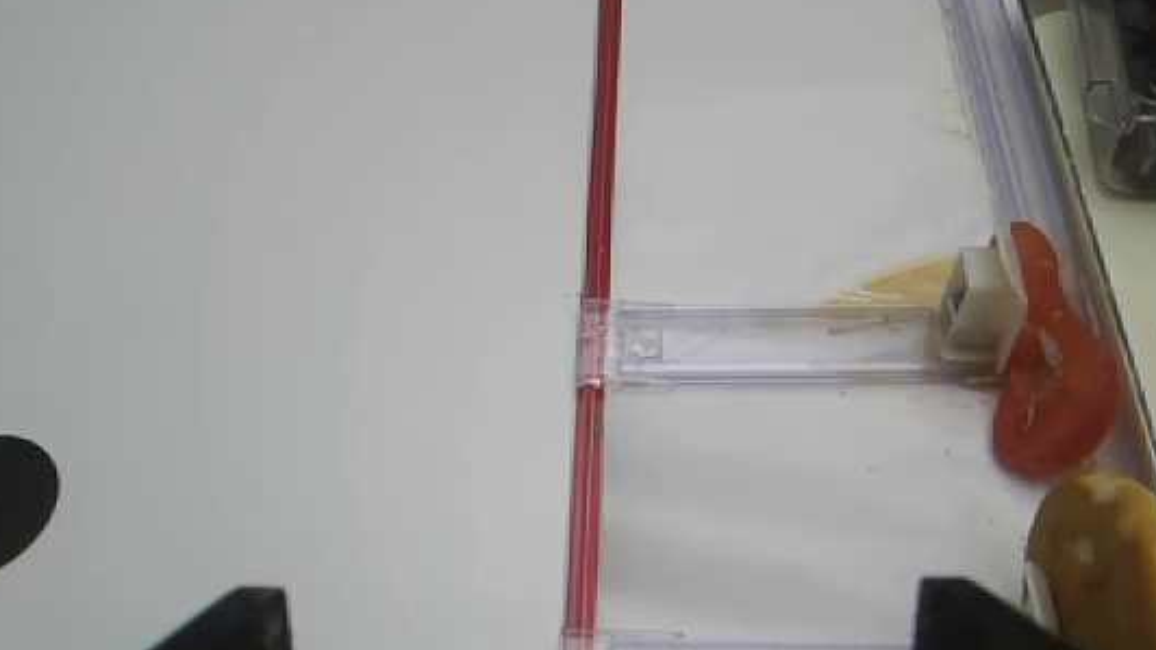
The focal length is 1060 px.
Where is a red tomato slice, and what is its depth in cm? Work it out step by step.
Pixel: (1059, 401)
Edges: (1013, 348), (1113, 357)
Size in pixels = √((1113 − 1013)² + (357 − 348)²) = 100 px
Real size ≈ 3.5 cm
Depth = focal length × real size / size in pixels = 1060 × 3.5 / 100 = 37.1 cm
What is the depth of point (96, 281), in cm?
44.5
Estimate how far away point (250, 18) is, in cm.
53.6
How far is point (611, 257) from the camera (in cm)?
43.4
